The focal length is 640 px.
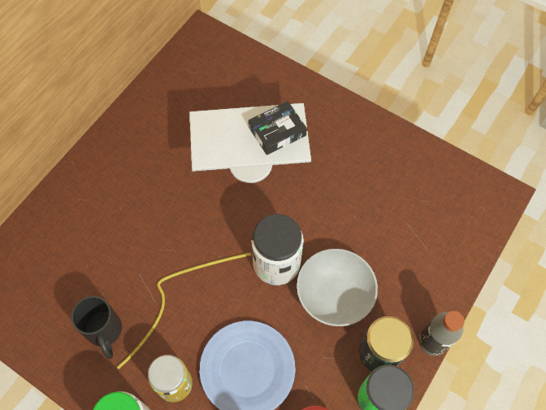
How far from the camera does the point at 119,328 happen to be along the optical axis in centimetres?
111.3

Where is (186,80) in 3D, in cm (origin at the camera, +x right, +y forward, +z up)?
(-18.5, 136.0, 26.7)

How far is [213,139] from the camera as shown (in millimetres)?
1171

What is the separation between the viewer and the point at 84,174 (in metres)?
1.263

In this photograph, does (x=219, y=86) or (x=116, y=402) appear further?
(x=219, y=86)

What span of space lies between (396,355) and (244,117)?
0.505 m

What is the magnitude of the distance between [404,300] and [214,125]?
1.549ft

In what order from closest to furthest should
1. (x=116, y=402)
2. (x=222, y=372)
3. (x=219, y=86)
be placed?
(x=116, y=402) → (x=222, y=372) → (x=219, y=86)

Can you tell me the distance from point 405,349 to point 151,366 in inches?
15.79

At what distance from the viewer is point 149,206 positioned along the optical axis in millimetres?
1234

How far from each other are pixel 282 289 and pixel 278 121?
305mm

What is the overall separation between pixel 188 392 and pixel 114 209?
38.4 cm

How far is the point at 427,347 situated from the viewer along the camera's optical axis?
1093mm

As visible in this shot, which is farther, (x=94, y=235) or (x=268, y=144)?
(x=94, y=235)

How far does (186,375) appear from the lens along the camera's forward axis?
1014 millimetres

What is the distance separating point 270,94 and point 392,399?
0.671 meters

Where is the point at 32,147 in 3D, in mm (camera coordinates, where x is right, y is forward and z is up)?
(-447, 1174, 106)

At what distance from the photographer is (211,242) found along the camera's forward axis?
3.950 feet

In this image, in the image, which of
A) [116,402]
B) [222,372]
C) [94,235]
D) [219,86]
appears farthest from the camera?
[219,86]

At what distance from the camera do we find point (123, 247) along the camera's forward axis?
119.8cm

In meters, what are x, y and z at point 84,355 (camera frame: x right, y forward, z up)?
(-0.330, 1.112, -0.264)

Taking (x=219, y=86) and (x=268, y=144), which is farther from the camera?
(x=219, y=86)

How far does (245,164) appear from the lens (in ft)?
3.769
